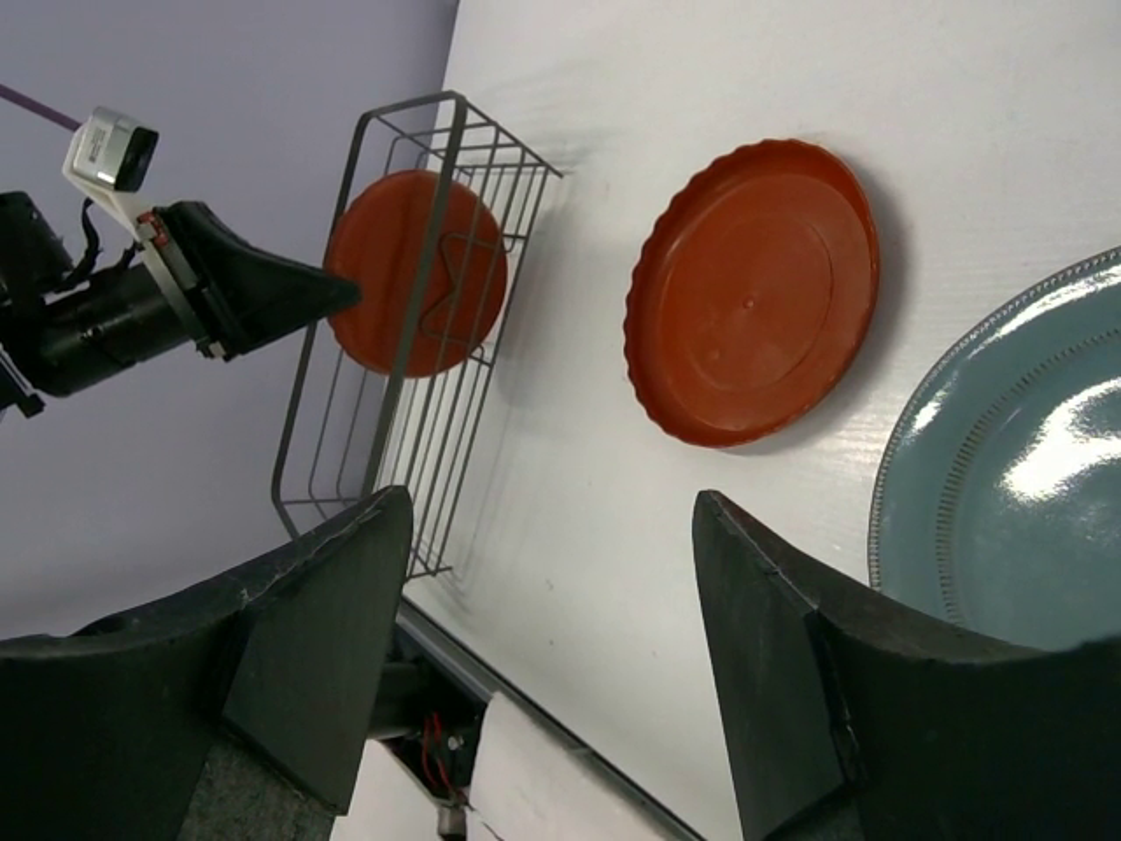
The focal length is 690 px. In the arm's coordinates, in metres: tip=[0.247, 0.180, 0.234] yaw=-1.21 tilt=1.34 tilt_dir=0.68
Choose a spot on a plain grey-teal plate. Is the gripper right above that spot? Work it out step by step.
Plain grey-teal plate: at (994, 535)
Spot straight below the gripper: (994, 564)
Gap right in the picture: about 0.001 m
Gap up in the picture: about 0.011 m
Picture right, in the arm's axes = (cos(yaw), sin(yaw)) = (cos(-1.21), sin(-1.21)) = (0.353, -0.936)
Picture up, in the arm's axes = (-sin(yaw), cos(yaw)) = (0.936, 0.353)
Move = gap right * picture right + gap up * picture up = 0.001 * (0.353, -0.936) + 0.011 * (0.936, 0.353) = (0.011, 0.003) m
New position = tip + move = (0.247, 0.180) + (0.011, 0.003) = (0.258, 0.183) m
Length of the move = sqrt(0.011^2 + 0.003^2) = 0.011 m
Lined up (within 0.02 m)? 0.011 < 0.02, so yes
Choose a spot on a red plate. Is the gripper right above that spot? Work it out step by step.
Red plate: at (757, 272)
Spot straight below the gripper: (994, 564)
Gap right in the picture: about -0.095 m
Gap up in the picture: about 0.170 m
Picture right, in the arm's axes = (cos(yaw), sin(yaw)) = (cos(-1.21), sin(-1.21)) = (0.353, -0.936)
Picture up, in the arm's axes = (-sin(yaw), cos(yaw)) = (0.936, 0.353)
Move = gap right * picture right + gap up * picture up = -0.095 * (0.353, -0.936) + 0.170 * (0.936, 0.353) = (0.126, 0.149) m
New position = tip + move = (0.247, 0.180) + (0.126, 0.149) = (0.373, 0.329) m
Length of the move = sqrt(0.126^2 + 0.149^2) = 0.195 m
Lined up (within 0.02 m)? 0.195 >= 0.02, so no
